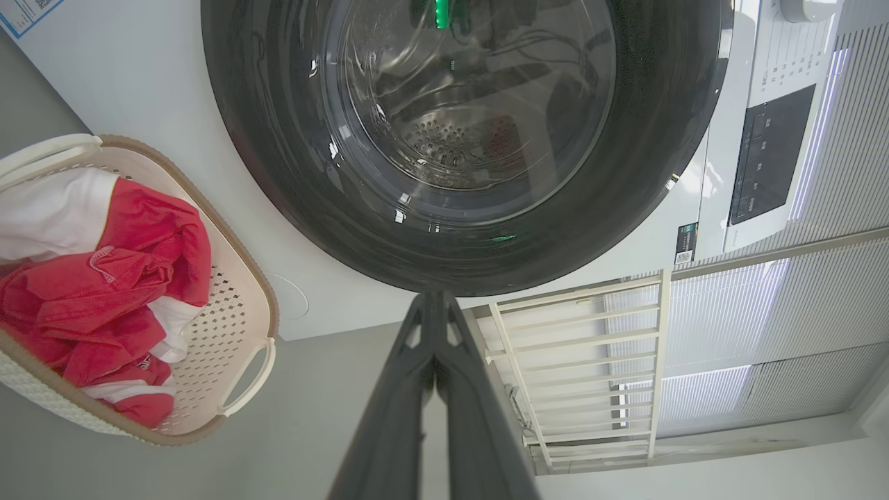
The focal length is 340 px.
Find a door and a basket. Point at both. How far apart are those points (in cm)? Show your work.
Door: at (277, 173), depth ≈ 38.2 cm
Basket: at (257, 326), depth ≈ 43.6 cm
Gap in the image plane ≈ 19.4 cm
Depth gap = 43.6 − 38.2 = 5.4 cm
Total distance = √(gap in the image plane² + depth gap²) = √(19.4² + 5.4²) = 20.1 cm
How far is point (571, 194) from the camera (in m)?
0.382
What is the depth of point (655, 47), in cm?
28.7
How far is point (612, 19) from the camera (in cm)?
30.0
